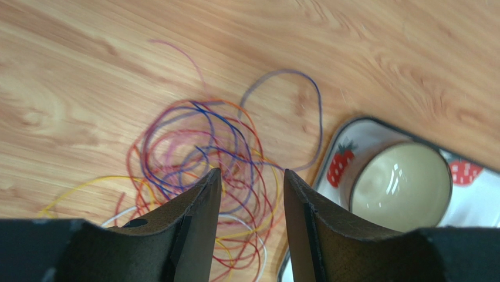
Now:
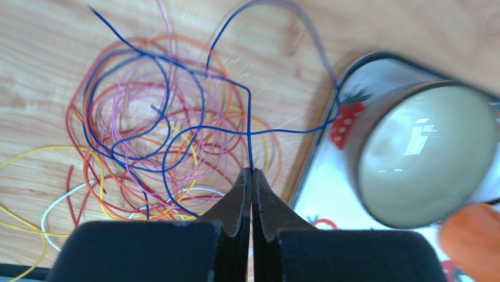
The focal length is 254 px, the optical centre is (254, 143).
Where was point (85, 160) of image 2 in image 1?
[137, 188]
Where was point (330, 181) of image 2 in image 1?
hidden
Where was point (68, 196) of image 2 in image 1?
[116, 218]
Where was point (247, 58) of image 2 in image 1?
[268, 116]
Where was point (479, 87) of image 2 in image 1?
[437, 143]
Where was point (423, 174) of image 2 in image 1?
[399, 208]
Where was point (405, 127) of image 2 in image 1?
[384, 171]
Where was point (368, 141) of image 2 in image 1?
[358, 180]
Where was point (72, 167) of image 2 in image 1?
[123, 194]
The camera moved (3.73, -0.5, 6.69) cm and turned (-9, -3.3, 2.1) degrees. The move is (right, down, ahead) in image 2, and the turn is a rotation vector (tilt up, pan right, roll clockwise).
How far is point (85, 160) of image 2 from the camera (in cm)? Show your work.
Same point in image 1: (137, 188)
Lens distortion: small
Corrected for the turn = (137, 188) rotated by (9, 3.3, -2.1) degrees = (157, 151)
Shift in x = 157 - 85 = 72 px
Pixels from centre = 157 - 254 = -97 px
Depth = (focal length * move right - pixels from centre * move ahead) / shift = (254 * 3.73 - (-97) * 6.69) / 72 = (947.42 - (-648.93)) / 72 = 1596.35 / 72 = 22.2 cm
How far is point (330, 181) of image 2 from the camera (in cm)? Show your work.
Same point in image 1: hidden, so can't triangulate
Estimated depth ~ 27.3 cm
